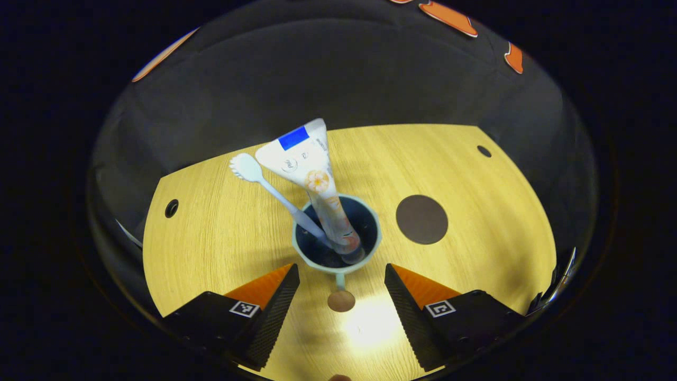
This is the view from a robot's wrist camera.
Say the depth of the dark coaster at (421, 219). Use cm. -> 23.1 cm
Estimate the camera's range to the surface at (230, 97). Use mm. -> 192 mm
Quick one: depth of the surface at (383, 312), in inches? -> 6.3 in
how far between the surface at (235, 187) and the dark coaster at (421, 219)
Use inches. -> 12.4 in
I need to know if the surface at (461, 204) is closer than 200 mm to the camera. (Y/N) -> N
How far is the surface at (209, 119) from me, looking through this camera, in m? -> 0.212 m
